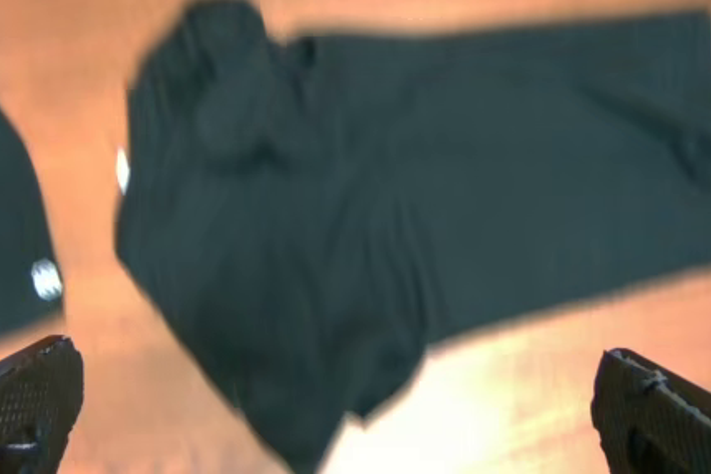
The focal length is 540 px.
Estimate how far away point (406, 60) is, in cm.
54.3
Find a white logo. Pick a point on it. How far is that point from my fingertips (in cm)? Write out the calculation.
Where the fingertips would meet: at (337, 368), depth: about 9.5 cm
White logo: at (43, 272), depth: about 46.6 cm
Ahead = object depth - fingertip depth = 46.6 - 9.5 = 37.1 cm
Right of the fingertips: about -26.0 cm
Down from the fingertips: about 4.9 cm
Total distance = sqrt(ahead^2 + right^2 + down^2) = sqrt(37.1^2 + (-26.0)^2 + 4.9^2) = 45.6 cm
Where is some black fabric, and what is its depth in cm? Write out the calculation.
Pixel: (400, 189)
Edge pixels: (143, 288), (710, 25)
Apparent span = sqrt((710 - 143)^2 + (288 - 25)^2) = 625 px
Actual span: about 63.9 cm
Distance from the camera = focal length * actual span / apparent span = 540 * 63.9 / 625 = 55.2 cm
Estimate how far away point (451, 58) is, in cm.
54.6
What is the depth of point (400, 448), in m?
0.466
